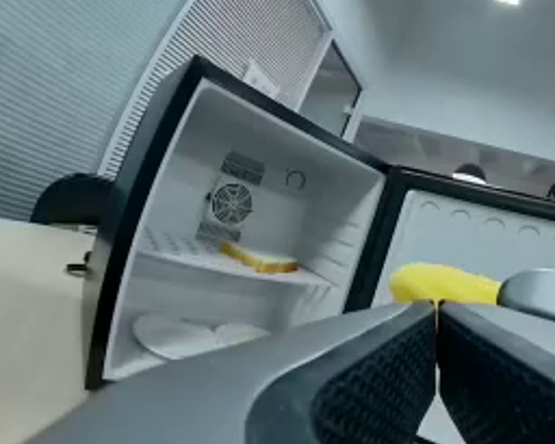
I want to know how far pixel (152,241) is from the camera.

549 mm

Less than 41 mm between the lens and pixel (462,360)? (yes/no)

No

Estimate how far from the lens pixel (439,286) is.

178 mm

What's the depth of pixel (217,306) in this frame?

737 mm

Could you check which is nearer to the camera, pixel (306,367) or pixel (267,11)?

Pixel (306,367)

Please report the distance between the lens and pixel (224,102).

481 mm

